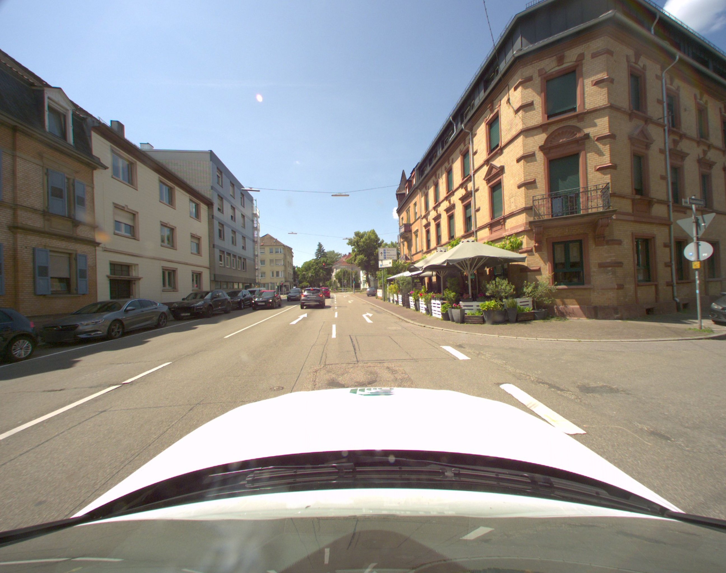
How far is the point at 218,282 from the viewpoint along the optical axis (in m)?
27.4

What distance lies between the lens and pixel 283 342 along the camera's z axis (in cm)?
768

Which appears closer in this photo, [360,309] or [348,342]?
[348,342]

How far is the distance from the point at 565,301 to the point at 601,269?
1694 mm

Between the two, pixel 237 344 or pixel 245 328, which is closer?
pixel 237 344

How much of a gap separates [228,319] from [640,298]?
753 inches

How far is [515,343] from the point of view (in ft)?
23.9

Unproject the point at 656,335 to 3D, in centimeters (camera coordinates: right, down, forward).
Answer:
(826, 142, 778)

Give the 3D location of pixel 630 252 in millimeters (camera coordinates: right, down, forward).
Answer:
(10338, -1248, 10687)

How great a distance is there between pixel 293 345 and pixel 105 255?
44.2 feet

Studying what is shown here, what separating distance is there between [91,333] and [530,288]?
1559 centimetres

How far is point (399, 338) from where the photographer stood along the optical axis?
803 centimetres

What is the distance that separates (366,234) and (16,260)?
46.2 m

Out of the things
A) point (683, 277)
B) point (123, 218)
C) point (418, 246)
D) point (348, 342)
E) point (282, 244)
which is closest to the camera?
point (348, 342)

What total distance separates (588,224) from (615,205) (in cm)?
106

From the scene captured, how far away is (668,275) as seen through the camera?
11.7 meters

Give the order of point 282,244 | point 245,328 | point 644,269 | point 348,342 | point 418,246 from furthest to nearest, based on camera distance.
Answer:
point 282,244
point 418,246
point 644,269
point 245,328
point 348,342

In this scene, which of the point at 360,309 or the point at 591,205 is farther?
the point at 360,309

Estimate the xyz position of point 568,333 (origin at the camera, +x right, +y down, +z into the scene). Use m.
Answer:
(6.14, 1.49, 8.33)

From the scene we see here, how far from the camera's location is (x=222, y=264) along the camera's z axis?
28.0m

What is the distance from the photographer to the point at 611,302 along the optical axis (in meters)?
10.3

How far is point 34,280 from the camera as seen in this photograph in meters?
10.6

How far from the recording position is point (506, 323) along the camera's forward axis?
10652mm
